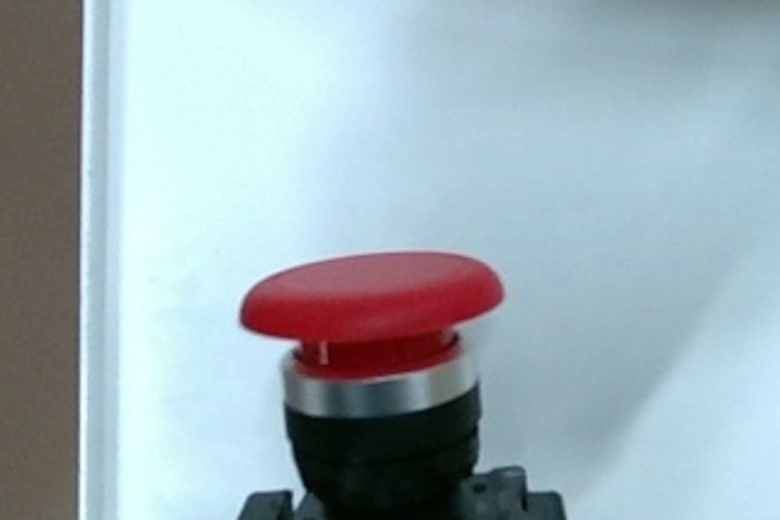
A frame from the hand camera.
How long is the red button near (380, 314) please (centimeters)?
Around 3.8 centimetres.

